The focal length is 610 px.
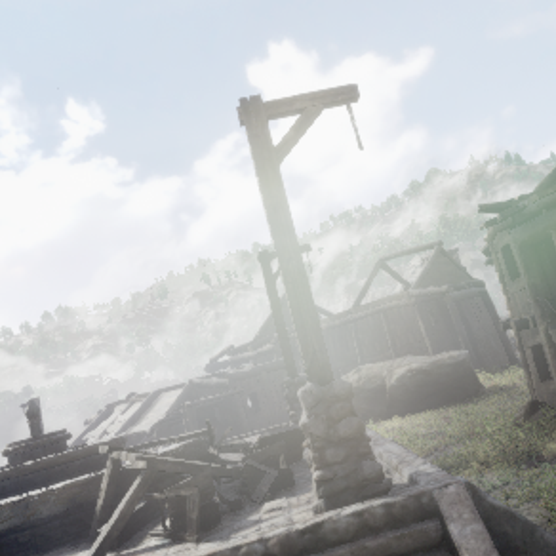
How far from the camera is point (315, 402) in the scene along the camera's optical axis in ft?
22.1

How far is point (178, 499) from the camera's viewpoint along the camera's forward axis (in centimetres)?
738

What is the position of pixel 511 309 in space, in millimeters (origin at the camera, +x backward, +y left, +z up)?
(-18060, -6941, -853)

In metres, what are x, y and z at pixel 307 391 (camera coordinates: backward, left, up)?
(-6.81, -0.34, -1.19)

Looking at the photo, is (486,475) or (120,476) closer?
(120,476)

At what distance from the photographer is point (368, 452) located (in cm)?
667

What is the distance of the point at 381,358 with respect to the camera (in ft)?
120

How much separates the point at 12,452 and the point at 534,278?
12.6m

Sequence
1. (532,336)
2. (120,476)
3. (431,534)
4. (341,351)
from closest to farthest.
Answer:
(431,534) → (120,476) → (532,336) → (341,351)

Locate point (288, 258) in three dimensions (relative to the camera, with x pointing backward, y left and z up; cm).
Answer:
(-716, -14, 27)

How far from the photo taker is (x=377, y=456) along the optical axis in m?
8.94

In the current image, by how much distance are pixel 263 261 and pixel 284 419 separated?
14.7 meters

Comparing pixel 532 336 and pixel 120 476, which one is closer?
pixel 120 476

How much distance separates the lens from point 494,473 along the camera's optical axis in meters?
12.9

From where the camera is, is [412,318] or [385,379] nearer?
[385,379]

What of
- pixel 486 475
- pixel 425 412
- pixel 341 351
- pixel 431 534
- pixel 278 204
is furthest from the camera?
pixel 341 351

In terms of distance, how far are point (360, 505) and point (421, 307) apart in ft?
97.0

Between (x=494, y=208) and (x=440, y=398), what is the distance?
42.4ft

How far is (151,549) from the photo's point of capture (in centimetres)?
721

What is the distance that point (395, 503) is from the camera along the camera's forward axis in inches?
234

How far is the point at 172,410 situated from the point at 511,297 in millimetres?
16325

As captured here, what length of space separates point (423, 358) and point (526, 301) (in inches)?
389

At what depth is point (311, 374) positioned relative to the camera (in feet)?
22.9
